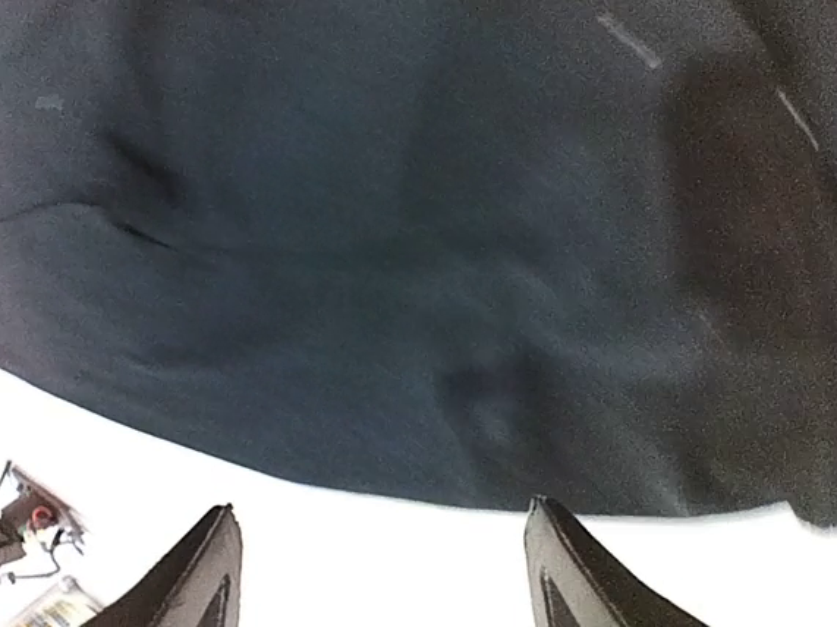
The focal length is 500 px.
To bring the tool in line with the black garment located at (436, 213), nudge it right.
Looking through the camera, the black garment located at (436, 213) is about 14 cm away.
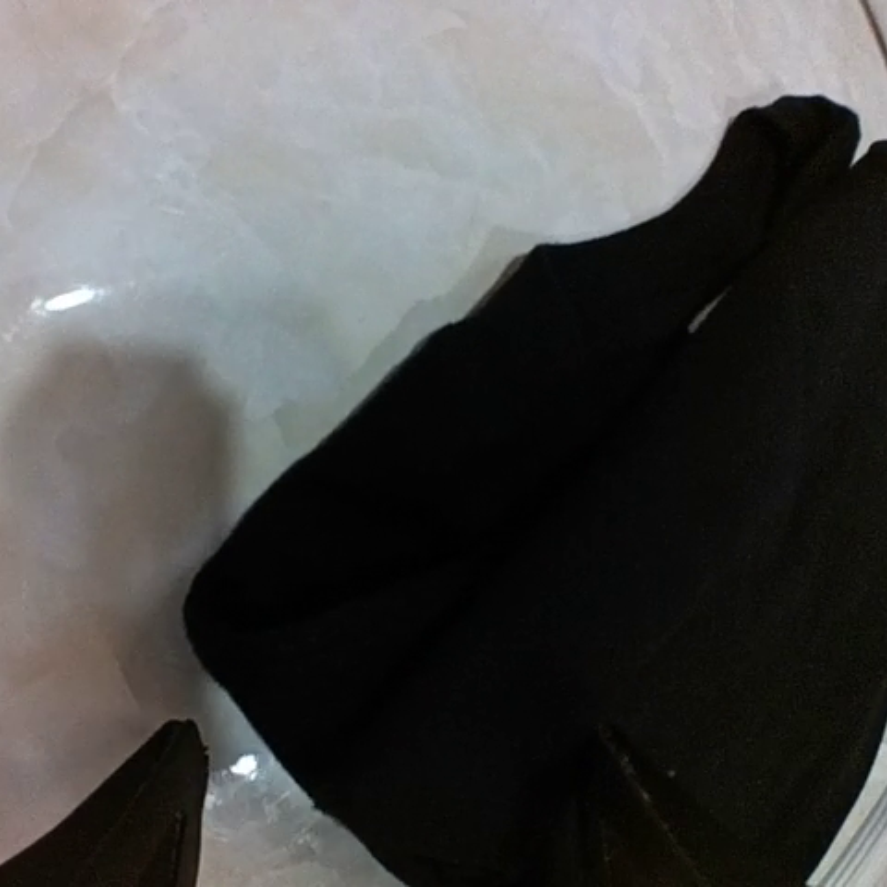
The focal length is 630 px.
To bring the tool in line with the black garment located at (599, 516), nudge it right.
Looking through the camera, the black garment located at (599, 516) is about 11 cm away.
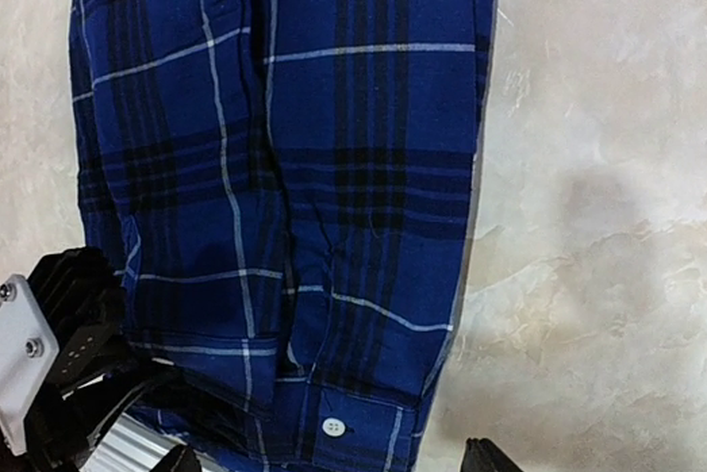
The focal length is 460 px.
To bring the tool in line with the cloth located at (280, 71), nudge it left.
Looking through the camera, the white button located at (334, 428) is about 24 cm away.
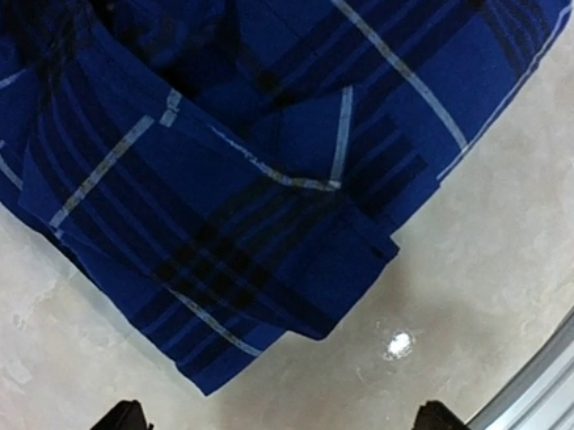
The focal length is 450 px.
To bring the tool in line with the cloth located at (374, 4), nudge it right.
Looking through the camera, the cloth located at (374, 4) is about 15 cm away.
